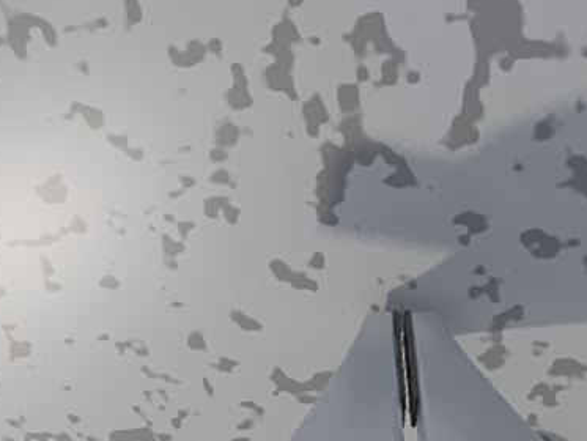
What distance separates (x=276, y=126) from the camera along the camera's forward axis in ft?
0.41

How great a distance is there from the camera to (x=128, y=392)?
0.16 meters

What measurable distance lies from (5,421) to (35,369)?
20 mm

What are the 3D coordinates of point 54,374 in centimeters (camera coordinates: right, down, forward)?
(-5.2, 3.4, 16.4)

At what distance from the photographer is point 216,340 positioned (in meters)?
0.15

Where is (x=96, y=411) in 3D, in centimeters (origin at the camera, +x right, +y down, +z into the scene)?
(-4.4, 4.3, 16.7)

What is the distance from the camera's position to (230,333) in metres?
0.15

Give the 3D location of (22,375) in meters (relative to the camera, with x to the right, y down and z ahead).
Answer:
(-0.060, 0.035, 0.166)

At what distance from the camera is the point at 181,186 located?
13.4 cm

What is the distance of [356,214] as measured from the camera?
128 mm

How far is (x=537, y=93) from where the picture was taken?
0.11 metres

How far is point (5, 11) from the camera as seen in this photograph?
0.411 feet

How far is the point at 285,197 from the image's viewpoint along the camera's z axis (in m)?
0.13
